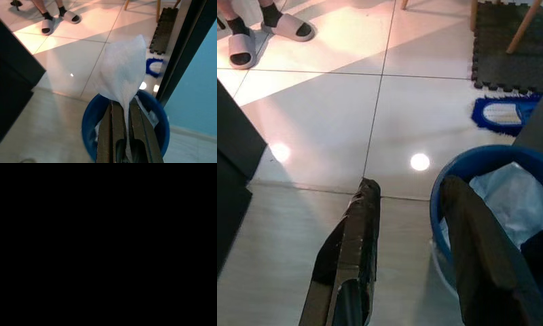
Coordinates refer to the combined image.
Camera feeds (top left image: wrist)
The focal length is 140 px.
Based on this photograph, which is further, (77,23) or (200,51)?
(77,23)

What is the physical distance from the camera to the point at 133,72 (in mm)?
91

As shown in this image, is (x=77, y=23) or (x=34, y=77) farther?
(x=77, y=23)

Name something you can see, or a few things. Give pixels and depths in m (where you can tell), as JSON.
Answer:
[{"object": "black foam mat", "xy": [165, 30]}, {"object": "white tissue", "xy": [122, 73], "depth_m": 0.088}]

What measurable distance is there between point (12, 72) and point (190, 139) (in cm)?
98.1

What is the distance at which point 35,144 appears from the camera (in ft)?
2.543

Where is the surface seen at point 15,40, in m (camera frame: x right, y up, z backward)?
(-0.524, 0.228, -0.770)

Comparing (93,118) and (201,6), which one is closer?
(201,6)

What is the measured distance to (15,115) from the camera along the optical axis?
2.731 ft

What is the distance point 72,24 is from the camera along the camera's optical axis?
1.214m

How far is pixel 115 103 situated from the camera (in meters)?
0.084

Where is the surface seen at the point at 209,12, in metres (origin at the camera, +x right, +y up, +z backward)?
(0.137, 0.093, -0.187)

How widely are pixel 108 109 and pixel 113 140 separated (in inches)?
0.87

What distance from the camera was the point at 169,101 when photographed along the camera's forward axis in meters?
0.446

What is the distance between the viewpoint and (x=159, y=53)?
3.007ft

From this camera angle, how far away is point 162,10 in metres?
1.128

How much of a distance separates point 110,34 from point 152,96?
2.426 feet

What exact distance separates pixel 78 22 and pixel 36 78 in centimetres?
62.3
